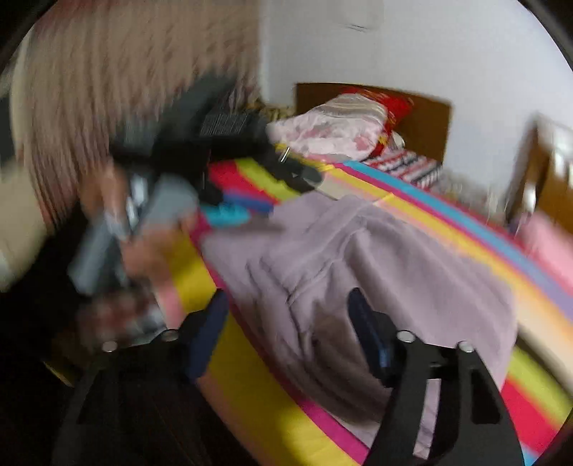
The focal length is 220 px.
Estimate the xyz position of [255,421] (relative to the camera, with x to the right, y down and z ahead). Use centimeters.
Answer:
(-2.4, 13.5, 12.0)

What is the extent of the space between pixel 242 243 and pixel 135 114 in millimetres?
1862

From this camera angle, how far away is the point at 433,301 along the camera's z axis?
15.7 centimetres

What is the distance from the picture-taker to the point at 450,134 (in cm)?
104.4

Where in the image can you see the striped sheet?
[272,404]

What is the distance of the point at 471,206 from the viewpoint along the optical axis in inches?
31.99

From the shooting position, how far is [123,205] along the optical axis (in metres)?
0.138

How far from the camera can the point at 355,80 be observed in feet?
4.489

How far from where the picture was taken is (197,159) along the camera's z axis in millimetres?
147

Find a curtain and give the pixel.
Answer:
(117, 82)

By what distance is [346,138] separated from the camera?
3.475 feet

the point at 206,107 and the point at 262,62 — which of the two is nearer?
the point at 206,107

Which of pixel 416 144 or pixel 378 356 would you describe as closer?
pixel 378 356

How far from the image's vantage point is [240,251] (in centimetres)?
26.5

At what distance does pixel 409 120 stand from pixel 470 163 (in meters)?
0.512

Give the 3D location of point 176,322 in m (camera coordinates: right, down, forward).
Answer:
(-0.110, 0.084, 0.187)

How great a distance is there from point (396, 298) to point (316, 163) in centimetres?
45.2

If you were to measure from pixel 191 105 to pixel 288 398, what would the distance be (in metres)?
0.245

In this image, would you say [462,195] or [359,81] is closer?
[462,195]
